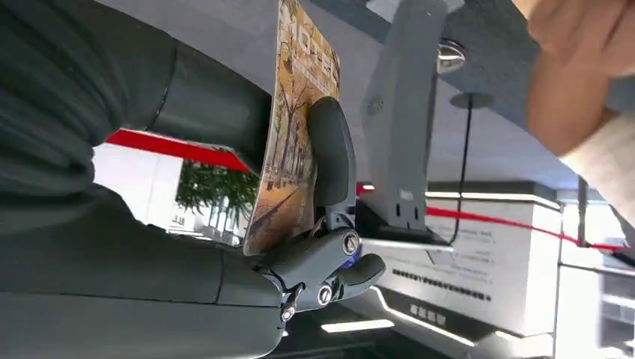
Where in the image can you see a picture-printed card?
(294, 143)

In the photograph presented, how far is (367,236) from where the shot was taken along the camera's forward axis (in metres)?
1.043

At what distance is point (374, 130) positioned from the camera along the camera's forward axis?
1.361 m
